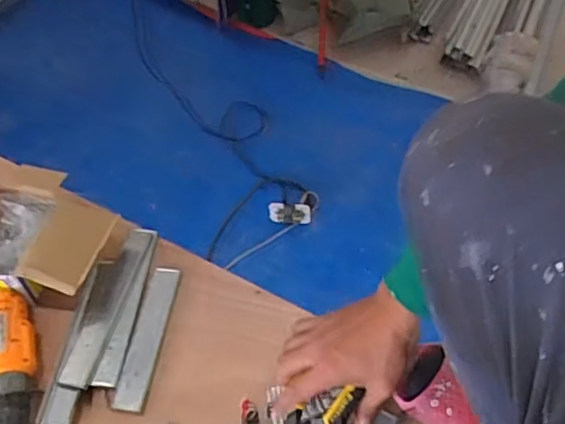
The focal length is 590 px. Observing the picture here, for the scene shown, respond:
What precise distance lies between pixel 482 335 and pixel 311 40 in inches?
79.48

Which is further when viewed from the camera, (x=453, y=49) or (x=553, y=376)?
(x=453, y=49)

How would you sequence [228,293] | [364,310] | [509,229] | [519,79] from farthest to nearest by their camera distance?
[519,79], [228,293], [364,310], [509,229]

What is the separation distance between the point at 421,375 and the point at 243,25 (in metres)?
1.744

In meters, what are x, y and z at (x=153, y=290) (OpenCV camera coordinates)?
(-0.174, 0.108, 0.831)

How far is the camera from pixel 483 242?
1.062 feet

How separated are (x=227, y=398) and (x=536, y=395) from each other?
0.472 metres

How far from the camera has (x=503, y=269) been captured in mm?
327

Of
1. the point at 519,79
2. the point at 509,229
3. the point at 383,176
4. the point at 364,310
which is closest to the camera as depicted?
the point at 509,229

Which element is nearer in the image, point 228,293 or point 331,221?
point 228,293

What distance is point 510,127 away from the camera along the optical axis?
0.319 meters

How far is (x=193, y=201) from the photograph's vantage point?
182.9cm

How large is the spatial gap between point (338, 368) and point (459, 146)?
1.048 feet

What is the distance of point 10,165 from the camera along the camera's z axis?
95.9 centimetres

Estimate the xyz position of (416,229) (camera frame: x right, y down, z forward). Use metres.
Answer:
(0.087, 0.012, 0.377)

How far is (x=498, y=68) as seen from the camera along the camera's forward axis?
181.6cm

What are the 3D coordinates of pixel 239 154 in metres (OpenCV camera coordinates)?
(-0.129, -0.176, 1.851)

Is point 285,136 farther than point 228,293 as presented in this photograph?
Yes

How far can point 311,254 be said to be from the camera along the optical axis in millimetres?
1671

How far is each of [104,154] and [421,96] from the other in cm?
103.3

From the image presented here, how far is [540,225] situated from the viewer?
312 millimetres

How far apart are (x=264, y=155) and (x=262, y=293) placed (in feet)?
3.434

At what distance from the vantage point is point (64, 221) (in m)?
0.820
